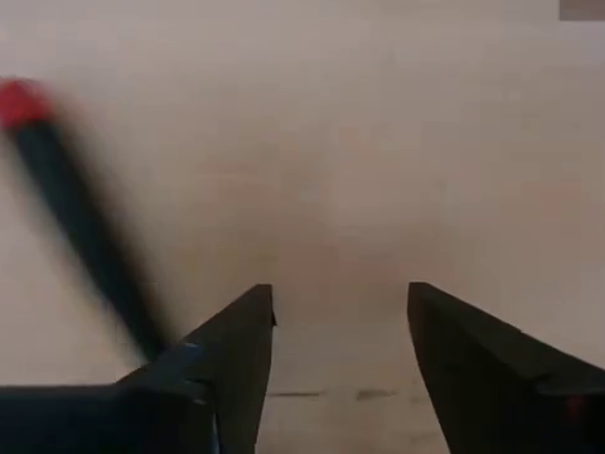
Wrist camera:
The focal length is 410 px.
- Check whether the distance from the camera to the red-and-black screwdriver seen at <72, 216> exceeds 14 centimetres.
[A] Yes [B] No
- B
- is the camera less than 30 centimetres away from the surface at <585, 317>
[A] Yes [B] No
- A
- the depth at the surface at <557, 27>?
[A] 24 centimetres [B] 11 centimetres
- B
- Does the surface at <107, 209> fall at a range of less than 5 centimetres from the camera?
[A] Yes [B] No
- B
